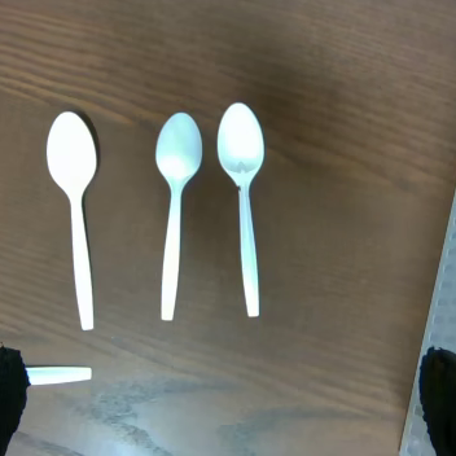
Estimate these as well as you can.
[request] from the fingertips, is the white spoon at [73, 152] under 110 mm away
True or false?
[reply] false
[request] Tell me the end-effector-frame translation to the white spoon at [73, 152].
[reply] left 114 mm; down 24 mm; forward 252 mm
